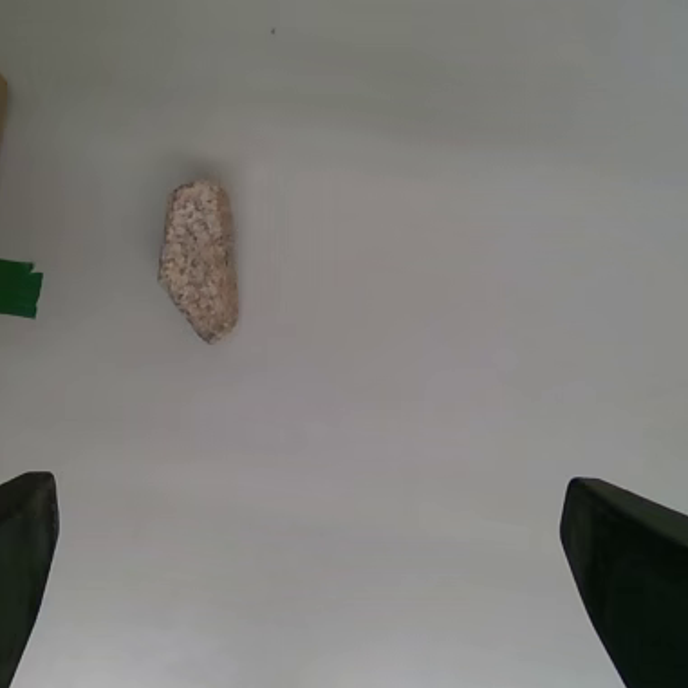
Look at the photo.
Lengthwise, the rock comes in at around 2.7 inches.
Seen from the camera, the rock lies at a depth of 12.0 inches.
